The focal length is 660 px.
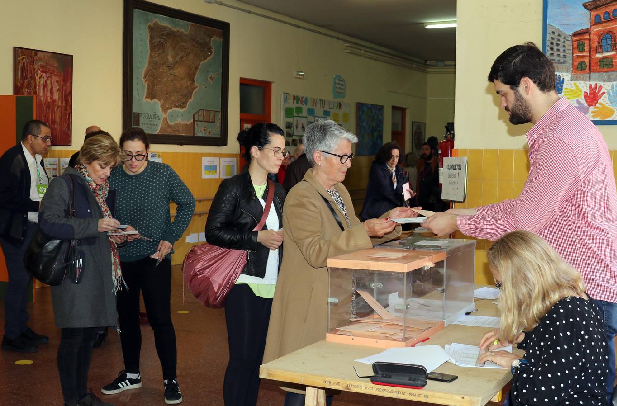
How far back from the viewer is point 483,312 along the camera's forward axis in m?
3.19

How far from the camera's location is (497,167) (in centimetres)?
498

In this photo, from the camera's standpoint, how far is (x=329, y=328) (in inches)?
103

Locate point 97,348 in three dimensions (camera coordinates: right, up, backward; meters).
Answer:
(-1.72, -1.19, -5.35)

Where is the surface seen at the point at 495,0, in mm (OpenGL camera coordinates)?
(1386, 1507, -4883)

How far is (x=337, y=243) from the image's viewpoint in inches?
105

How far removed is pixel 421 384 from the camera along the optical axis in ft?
6.57

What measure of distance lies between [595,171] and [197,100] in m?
7.64

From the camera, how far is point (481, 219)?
8.91 ft

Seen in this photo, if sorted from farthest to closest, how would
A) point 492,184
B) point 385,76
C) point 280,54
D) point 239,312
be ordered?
point 385,76, point 280,54, point 492,184, point 239,312

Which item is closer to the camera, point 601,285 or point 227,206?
point 601,285

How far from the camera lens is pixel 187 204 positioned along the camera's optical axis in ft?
14.2

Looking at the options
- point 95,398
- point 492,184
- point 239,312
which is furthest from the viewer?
point 492,184

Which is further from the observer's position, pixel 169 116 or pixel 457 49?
pixel 169 116

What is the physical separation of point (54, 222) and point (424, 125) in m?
14.0

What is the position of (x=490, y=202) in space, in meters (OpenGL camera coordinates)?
(1.39, 0.00, -5.03)

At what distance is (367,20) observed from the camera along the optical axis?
11672 millimetres

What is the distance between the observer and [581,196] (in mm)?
2418

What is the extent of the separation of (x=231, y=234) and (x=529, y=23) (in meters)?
2.89

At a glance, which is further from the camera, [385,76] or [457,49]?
[385,76]

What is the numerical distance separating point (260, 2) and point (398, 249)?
8147 mm

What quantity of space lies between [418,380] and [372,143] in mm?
12320

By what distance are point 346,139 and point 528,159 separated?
7.86ft
